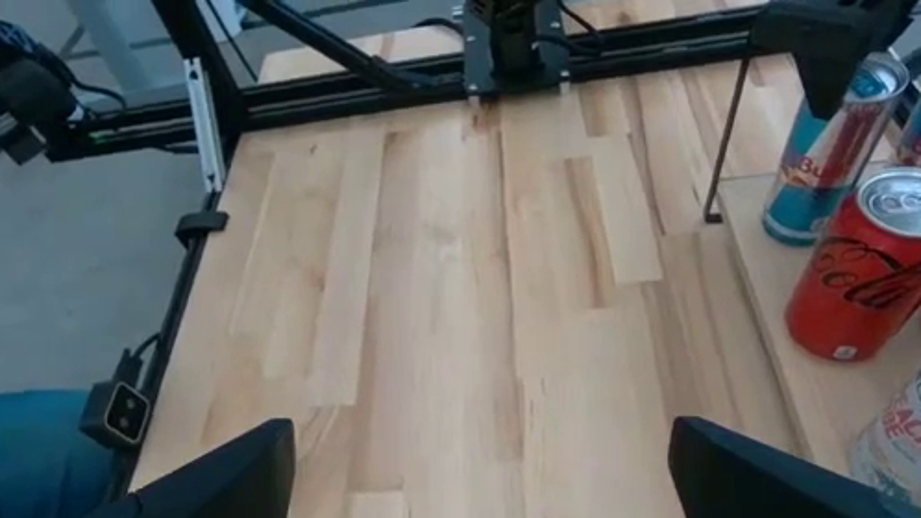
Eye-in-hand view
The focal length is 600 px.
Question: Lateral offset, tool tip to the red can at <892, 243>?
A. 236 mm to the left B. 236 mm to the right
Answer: B.

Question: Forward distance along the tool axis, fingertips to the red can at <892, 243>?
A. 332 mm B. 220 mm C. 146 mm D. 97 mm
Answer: B.

